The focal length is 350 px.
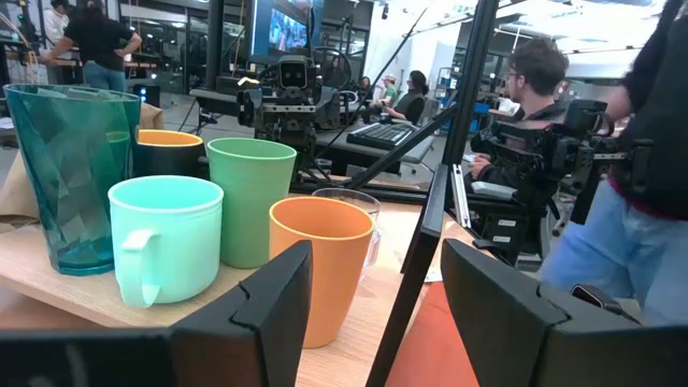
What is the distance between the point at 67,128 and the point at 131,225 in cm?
10.0

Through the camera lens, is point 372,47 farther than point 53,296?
Yes

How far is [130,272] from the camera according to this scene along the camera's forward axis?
25.7 cm

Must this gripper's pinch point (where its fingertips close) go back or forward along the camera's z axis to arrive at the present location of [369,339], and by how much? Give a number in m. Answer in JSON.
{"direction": "forward", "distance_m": 0.180}

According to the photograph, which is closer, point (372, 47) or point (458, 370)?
point (458, 370)

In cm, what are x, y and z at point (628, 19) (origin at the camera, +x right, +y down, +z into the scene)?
(314.3, -197.5, 384.3)

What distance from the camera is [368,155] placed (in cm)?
105.4

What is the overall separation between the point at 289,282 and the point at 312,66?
22.37 inches

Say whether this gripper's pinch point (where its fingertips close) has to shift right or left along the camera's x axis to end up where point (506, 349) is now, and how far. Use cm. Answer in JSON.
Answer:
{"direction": "right", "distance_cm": 2.3}

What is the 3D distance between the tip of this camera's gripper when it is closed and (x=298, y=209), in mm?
188

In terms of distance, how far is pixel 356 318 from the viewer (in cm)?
31.2

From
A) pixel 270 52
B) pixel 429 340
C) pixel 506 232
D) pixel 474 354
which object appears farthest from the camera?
pixel 270 52

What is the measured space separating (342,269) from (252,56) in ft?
3.325

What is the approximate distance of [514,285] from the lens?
2.88 inches

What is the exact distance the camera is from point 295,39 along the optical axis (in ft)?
4.537

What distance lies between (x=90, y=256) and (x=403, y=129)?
3.687 feet

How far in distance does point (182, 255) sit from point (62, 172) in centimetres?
12.4

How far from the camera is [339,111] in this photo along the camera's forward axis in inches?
22.28

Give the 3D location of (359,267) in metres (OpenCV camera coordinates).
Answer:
(0.009, 0.052, 0.257)

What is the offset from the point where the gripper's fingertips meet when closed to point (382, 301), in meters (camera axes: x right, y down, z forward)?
(0.025, 0.085, 0.237)

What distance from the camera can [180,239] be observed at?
0.895 feet

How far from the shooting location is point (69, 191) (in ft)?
0.972

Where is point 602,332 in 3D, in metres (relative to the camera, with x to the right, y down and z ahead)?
(0.036, 0.019, 0.048)

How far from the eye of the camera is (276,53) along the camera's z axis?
1.242 m

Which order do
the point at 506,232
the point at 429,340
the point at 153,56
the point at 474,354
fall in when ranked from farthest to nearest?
the point at 153,56 → the point at 506,232 → the point at 429,340 → the point at 474,354
